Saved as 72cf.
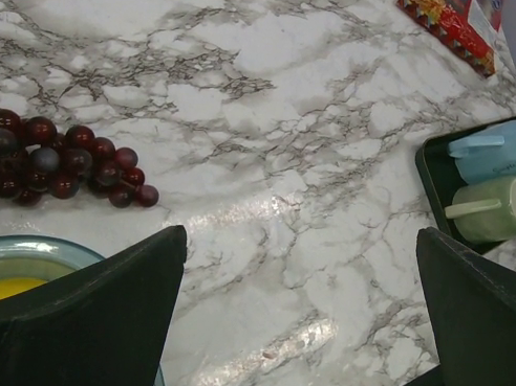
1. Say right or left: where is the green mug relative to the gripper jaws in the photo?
right
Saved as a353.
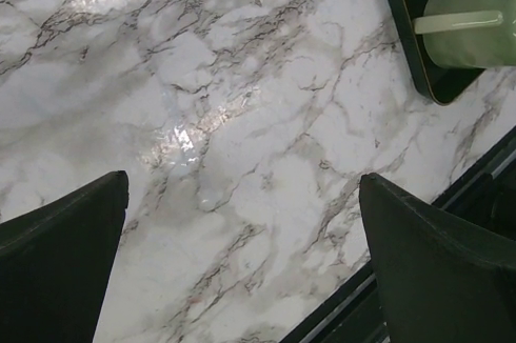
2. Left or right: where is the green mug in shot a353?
right
